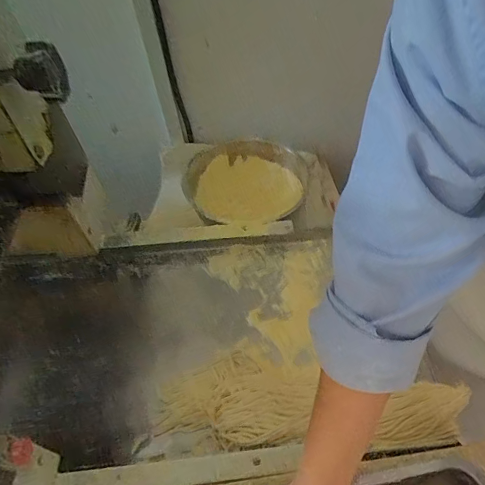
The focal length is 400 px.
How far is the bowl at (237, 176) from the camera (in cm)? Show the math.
Opposite edges: (181, 182), (306, 182)
Actual size ~ 26.4 cm
Size in the image = 306 - 181 = 125 px
Depth = focal length * actual size / size in the image = 400 * 26.4 / 125 = 84.5 cm
